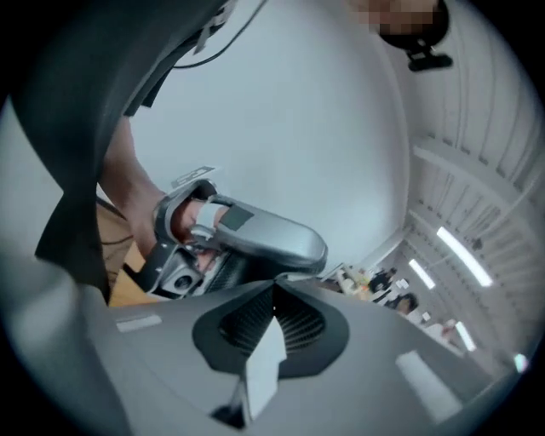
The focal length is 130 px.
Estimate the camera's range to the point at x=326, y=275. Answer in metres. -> around 2.91 m
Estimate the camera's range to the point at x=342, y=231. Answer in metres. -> around 1.89 m
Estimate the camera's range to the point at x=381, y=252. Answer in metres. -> around 3.05 m
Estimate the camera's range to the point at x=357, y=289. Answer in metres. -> around 1.52 m
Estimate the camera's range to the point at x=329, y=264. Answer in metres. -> around 2.56 m
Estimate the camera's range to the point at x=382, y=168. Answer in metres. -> around 1.27 m
